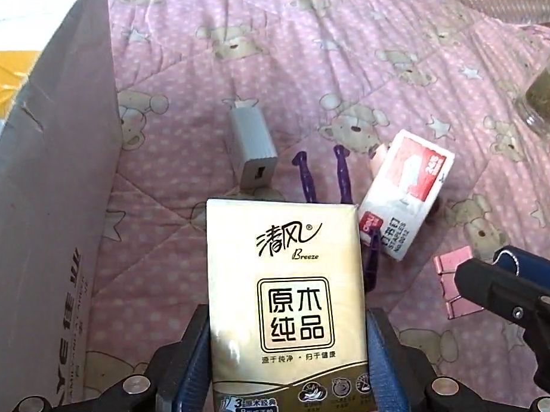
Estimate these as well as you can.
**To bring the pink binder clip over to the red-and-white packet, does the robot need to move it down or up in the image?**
up

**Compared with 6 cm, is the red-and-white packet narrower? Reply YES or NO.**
YES

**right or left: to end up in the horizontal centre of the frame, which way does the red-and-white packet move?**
left

